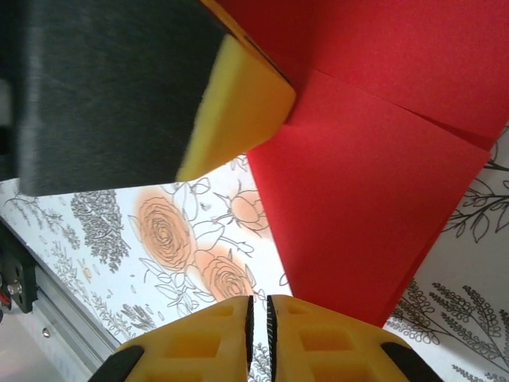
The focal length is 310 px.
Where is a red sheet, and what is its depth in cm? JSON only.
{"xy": [375, 157], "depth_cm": 8.5}
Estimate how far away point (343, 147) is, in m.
0.090
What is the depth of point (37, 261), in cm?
26.7
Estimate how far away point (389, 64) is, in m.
0.079
